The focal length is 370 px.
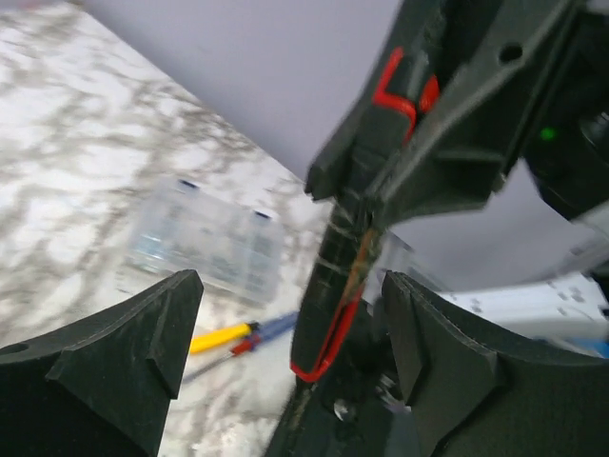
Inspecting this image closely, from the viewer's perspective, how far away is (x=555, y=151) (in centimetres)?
25.8

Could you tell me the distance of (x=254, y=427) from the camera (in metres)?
0.442

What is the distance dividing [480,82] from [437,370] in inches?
4.10

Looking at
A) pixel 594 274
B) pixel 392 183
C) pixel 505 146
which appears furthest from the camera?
pixel 594 274

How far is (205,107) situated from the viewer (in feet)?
2.375

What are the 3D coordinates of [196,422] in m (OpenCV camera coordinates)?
(-0.124, 0.211, 0.414)

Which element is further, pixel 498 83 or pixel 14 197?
pixel 14 197

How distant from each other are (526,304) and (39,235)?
56.9 centimetres

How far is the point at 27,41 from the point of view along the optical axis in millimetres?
593

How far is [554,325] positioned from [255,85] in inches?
23.72

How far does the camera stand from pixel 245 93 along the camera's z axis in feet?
2.340

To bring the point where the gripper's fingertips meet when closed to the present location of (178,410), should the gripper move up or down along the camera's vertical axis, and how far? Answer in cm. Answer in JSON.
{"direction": "down", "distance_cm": 17.8}

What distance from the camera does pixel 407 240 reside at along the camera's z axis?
2.575ft

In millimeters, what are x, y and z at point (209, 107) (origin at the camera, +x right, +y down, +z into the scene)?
(-192, -248, 731)

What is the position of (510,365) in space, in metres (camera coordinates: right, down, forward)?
(0.033, 0.021, 0.060)

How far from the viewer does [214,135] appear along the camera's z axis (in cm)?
69.2

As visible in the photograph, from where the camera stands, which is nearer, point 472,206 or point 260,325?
point 472,206

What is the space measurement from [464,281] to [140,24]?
83.3cm

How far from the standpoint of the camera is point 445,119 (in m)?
0.133

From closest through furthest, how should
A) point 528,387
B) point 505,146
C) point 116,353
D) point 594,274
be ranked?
point 528,387 → point 116,353 → point 505,146 → point 594,274

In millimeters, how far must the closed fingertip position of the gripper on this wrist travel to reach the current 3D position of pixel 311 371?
56

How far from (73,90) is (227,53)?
0.265 m

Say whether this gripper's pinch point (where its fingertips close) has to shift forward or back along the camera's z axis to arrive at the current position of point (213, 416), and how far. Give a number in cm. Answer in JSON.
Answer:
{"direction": "forward", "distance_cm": 27.6}

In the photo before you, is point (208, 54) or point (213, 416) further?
point (208, 54)

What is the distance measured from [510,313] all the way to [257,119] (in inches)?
21.87

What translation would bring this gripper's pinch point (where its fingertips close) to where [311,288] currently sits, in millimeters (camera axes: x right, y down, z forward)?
(8, 5, 14)

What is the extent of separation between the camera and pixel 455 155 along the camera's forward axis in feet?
0.480
